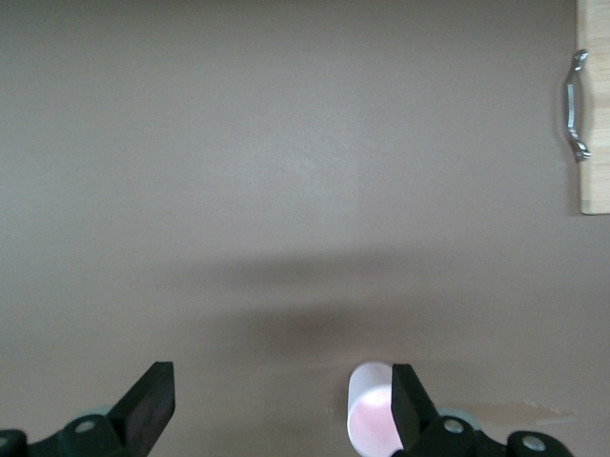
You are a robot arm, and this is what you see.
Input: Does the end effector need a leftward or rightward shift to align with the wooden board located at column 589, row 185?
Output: Right.
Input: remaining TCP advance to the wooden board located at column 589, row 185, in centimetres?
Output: About 25.1 centimetres.
